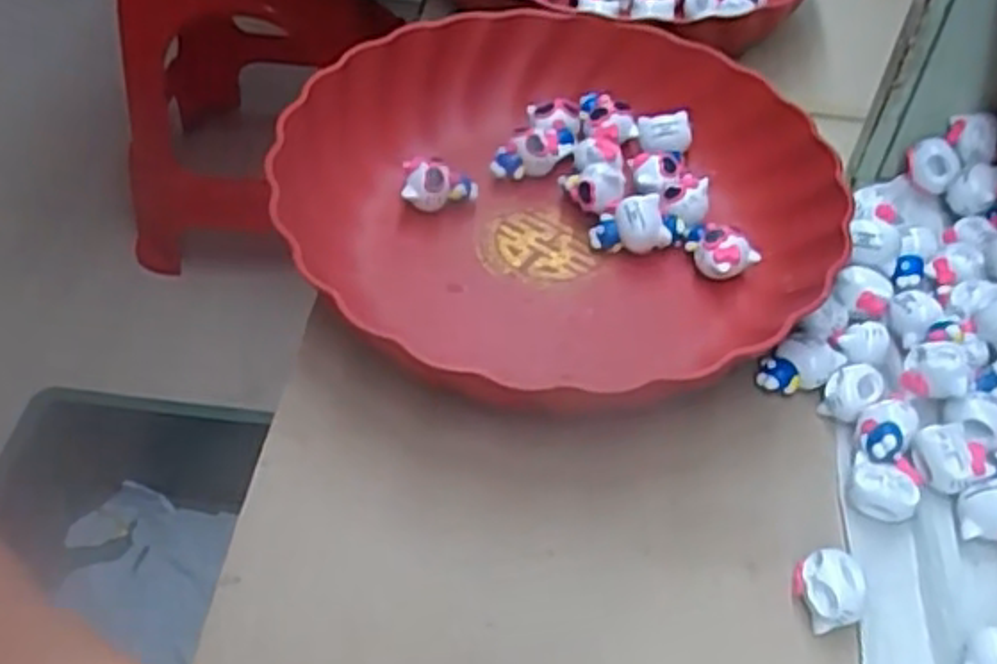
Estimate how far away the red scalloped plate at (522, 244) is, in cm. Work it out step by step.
Endpoints: (271, 208), (851, 208)
Actual span ≈ 26.0 cm
Span in pixels = 851 − 271 = 580 px
Focal length ≈ 990 px
Distance from the camera = focal length × actual span / span in pixels = 990 × 26.0 / 580 = 44.4 cm
